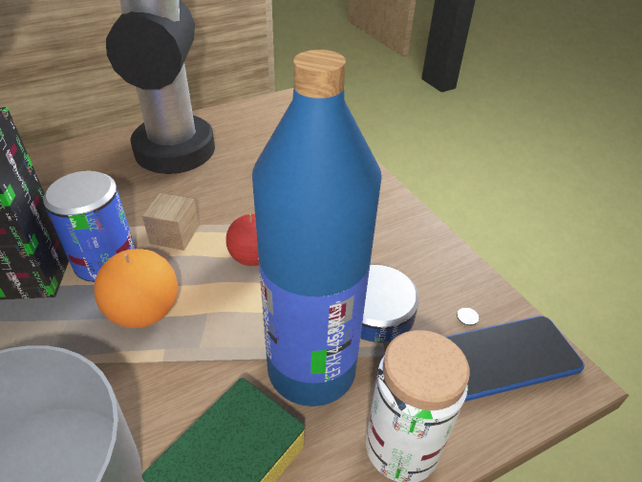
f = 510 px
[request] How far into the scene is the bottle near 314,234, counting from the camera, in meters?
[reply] 0.326 meters
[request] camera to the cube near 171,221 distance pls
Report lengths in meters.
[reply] 0.588 meters
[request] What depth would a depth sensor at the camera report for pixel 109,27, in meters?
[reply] 0.884 meters
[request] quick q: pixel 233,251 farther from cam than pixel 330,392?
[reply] yes
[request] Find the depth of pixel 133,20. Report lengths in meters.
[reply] 0.594 meters
